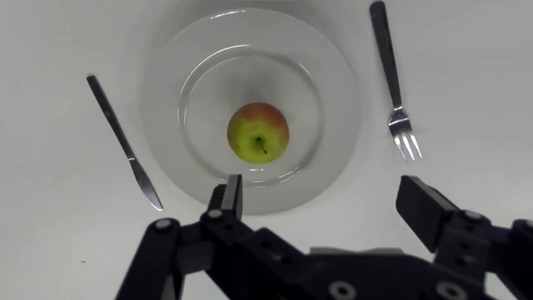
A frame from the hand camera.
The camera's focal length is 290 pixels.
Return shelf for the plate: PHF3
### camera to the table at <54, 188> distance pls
41.0cm

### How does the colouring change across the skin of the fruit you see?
It is yellow-green around the stem and blends into red towards one side.

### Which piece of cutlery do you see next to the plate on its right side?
The fork is next to the plate on its right side.

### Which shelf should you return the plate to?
Shelf PHF3

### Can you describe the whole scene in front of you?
I see a white plate on a white surface, with a red-and-green apple on it. A knife lies to the left of the plate and a fork lies to the right, both with black handles. My black gripper is visible along the bottom of the view.

